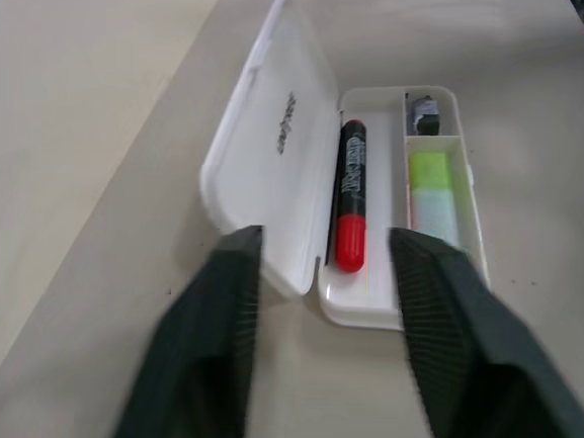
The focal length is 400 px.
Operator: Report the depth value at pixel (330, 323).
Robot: 8.1 inches
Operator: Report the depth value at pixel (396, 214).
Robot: 9.5 inches
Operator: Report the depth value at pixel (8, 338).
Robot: 9.1 inches
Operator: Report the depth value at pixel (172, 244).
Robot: 10.0 inches
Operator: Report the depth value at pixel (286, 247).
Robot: 7.6 inches
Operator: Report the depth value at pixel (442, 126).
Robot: 11.3 inches
